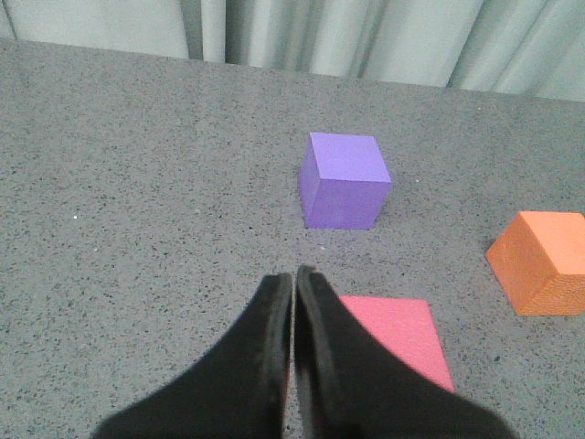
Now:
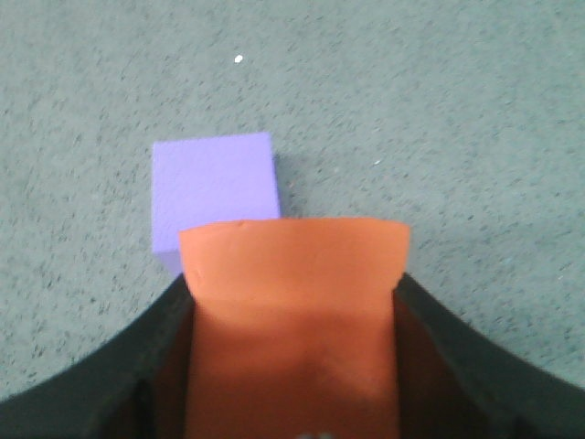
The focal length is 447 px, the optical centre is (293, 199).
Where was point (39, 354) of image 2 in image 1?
[221, 251]
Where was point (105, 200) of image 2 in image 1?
[250, 177]
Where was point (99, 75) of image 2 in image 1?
[235, 113]
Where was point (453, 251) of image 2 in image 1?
[470, 228]
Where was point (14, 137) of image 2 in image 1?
[184, 137]
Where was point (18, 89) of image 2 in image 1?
[183, 112]
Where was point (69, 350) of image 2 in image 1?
[240, 251]
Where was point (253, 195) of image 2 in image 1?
[372, 161]
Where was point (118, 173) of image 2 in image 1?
[256, 164]
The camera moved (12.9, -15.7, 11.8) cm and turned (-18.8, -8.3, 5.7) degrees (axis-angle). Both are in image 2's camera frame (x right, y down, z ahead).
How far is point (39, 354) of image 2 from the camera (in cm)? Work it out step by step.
Match in image 1: (221, 251)
Lens distortion: small
Corrected for the turn = (221, 251) rotated by (18.8, 8.3, -5.7) degrees = (284, 107)
Disparity in y = 107 − 354 = -247 px
Pixels from centre = 107 − 199 = -92 px
Depth = (focal length × move down − pixels from centre × move ahead) / disparity = (447 × (-15.7) − (-92) × 11.8) / (-247) = (-7017.9 − (-1085.6)) / (-247) = -5932.3 / (-247) = 24.0 cm
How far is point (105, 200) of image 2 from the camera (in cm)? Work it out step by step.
Match in image 1: (250, 177)
Lens distortion: small
Corrected for the turn = (250, 177) rotated by (18.8, 8.3, -5.7) degrees = (305, 24)
Disparity in x = 305 − 105 = 200 px
Pixels from centre = 305 − 293 = 12 px
Depth = (focal length × move right − pixels from centre × move ahead) / disparity = (447 × 12.9 − 12 × 11.8) / 200 = (5766.3 − 141.6) / 200 = 5624.7 / 200 = 28.1 cm
